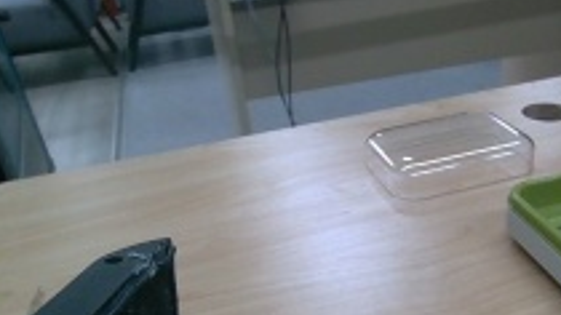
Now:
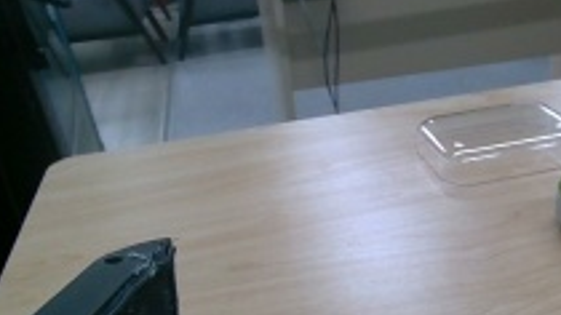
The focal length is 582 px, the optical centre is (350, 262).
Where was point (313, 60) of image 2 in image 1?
[266, 68]
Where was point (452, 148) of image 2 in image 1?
[401, 161]
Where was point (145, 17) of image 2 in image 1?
[93, 28]
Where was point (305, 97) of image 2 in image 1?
[260, 106]
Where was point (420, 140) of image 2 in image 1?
[369, 154]
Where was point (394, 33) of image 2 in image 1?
[345, 40]
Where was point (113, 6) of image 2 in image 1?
[59, 17]
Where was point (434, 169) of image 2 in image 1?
[383, 184]
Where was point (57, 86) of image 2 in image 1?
out of view
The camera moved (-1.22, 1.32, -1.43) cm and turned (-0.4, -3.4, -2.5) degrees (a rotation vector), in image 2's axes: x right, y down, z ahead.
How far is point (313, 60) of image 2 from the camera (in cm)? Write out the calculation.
Match in image 1: (266, 68)
Lens distortion: small
With the camera's turn undone = (266, 68) rotated by (0.4, 3.4, 2.5) degrees = (309, 62)
Parallax in x = 309 - 313 = -4 px, too small to triangulate
Depth by eye ≈ 155.8 cm
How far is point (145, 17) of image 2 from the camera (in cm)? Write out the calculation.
Match in image 1: (93, 28)
Lens distortion: small
With the camera's turn undone = (93, 28) rotated by (0.4, 3.4, 2.5) degrees = (143, 19)
Parallax in x = 143 - 145 = -2 px, too small to triangulate
Depth by eye ≈ 285.9 cm
